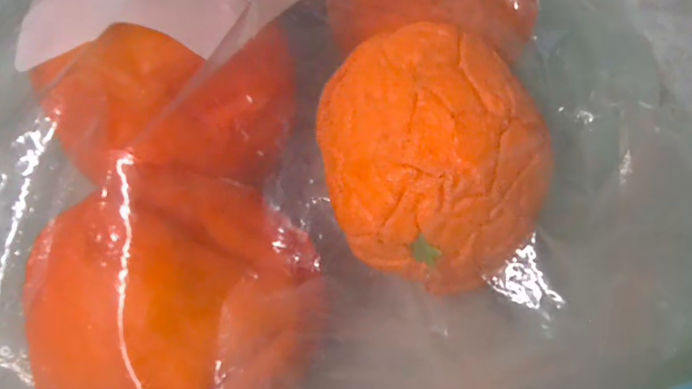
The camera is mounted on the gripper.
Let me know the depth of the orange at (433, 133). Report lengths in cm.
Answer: ~14.4cm
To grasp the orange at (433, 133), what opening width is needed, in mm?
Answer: ~59mm
